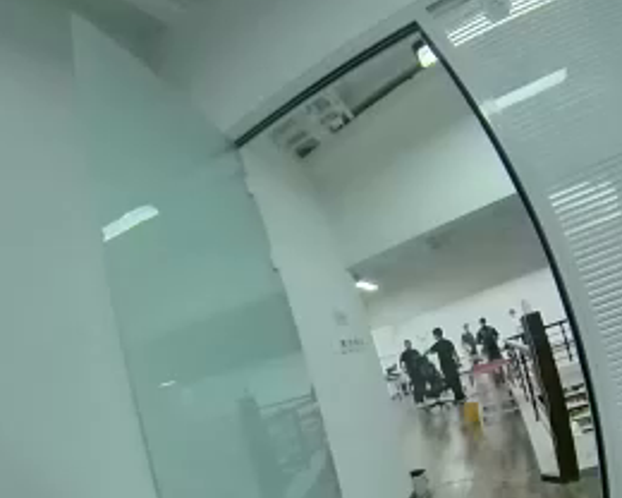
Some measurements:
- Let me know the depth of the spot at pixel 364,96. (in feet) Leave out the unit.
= 10.6
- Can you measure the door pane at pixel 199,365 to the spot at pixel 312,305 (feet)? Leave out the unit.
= 4.9
